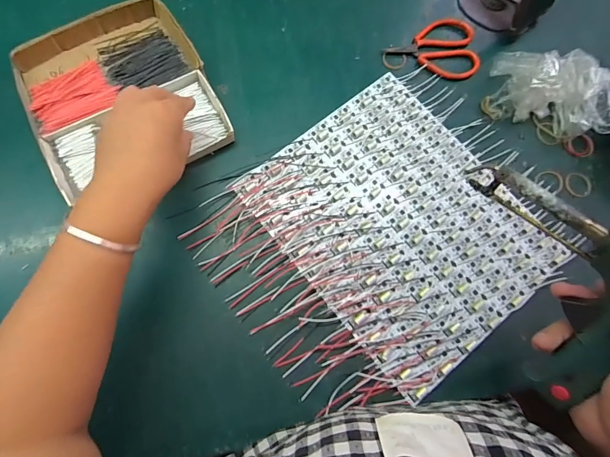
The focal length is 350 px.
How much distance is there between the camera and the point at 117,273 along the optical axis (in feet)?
0.858

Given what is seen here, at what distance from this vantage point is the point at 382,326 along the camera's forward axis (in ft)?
1.179

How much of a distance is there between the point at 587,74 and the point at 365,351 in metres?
0.383

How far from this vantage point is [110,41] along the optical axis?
400 mm

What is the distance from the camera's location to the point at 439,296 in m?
0.375

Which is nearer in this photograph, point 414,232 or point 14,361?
point 14,361

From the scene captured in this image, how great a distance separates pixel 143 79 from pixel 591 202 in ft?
1.716

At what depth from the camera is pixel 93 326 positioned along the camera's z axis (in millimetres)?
249

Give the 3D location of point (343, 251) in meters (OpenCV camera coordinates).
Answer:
(0.040, 0.024, 0.373)

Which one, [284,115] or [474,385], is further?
[284,115]

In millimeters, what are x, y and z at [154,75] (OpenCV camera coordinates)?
(-176, -178, 392)

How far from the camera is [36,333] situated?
0.220 m

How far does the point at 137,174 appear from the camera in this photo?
10.17 inches

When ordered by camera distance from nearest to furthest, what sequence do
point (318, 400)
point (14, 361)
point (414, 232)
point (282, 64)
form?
point (14, 361)
point (318, 400)
point (414, 232)
point (282, 64)

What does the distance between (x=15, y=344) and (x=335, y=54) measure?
43.4 cm

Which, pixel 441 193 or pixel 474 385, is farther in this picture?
pixel 441 193

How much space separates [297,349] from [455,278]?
180mm

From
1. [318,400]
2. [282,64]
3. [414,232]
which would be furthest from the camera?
[282,64]

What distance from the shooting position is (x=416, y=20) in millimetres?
458

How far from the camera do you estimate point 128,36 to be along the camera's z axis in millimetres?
405

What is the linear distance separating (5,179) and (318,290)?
1.213ft

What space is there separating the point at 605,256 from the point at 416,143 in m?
0.209

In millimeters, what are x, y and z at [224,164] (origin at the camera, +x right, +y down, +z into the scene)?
(-91, -72, 387)
